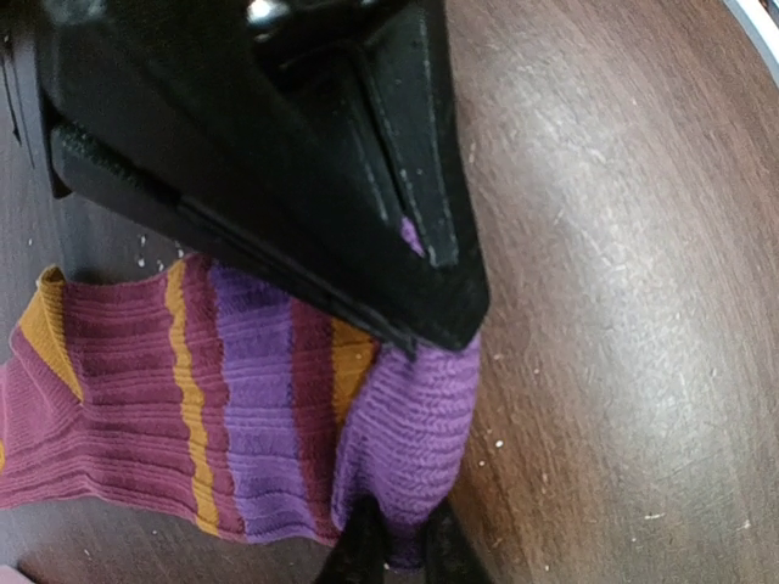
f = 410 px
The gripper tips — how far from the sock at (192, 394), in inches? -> 2.6 inches
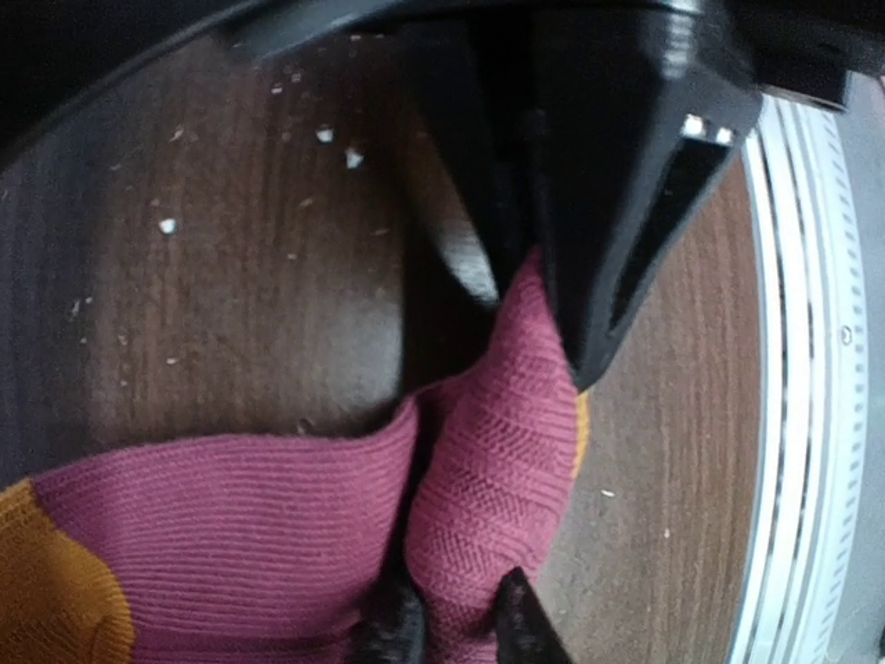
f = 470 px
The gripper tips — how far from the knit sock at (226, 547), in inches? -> 2.0 inches
